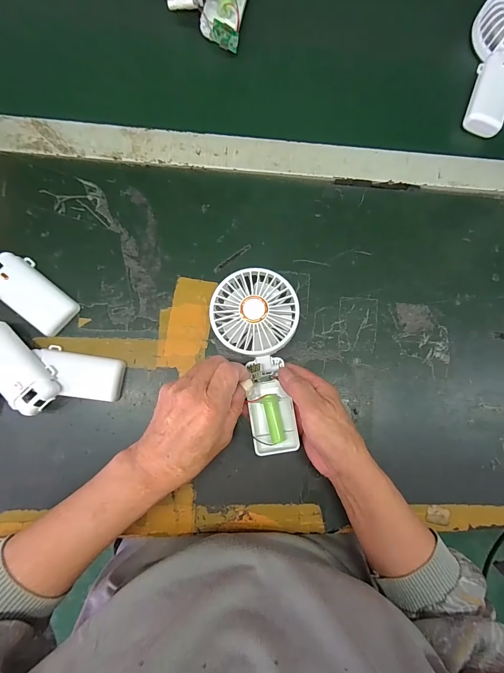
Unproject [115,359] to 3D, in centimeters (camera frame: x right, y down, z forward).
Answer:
(-14.1, 2.6, 36.5)

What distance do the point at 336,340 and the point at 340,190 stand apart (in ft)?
0.591

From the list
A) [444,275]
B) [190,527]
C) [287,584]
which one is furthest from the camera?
[444,275]

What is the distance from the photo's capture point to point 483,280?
0.372m

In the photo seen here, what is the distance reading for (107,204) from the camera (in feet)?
1.278

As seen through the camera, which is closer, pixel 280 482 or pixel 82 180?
pixel 280 482

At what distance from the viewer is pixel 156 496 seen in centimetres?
27.5

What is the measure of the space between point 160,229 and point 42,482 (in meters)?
0.288

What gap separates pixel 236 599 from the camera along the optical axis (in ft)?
0.784

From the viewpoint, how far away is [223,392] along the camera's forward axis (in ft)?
0.908

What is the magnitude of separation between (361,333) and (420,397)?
0.330ft

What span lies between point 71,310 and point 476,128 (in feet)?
1.700

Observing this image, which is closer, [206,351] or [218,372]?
[218,372]

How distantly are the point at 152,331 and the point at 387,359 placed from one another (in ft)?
0.867

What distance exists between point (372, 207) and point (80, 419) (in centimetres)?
40.1

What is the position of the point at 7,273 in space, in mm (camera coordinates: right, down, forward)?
(-242, -62, 365)

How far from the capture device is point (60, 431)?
13.84 inches

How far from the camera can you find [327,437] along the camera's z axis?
0.275 metres

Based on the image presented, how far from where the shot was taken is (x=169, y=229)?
0.386 m

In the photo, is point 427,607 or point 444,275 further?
point 444,275

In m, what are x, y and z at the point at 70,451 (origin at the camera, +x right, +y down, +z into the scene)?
(-0.180, 0.118, 0.349)

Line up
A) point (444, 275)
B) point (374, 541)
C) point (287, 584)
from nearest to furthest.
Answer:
1. point (287, 584)
2. point (374, 541)
3. point (444, 275)

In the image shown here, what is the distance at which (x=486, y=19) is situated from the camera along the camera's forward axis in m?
0.387
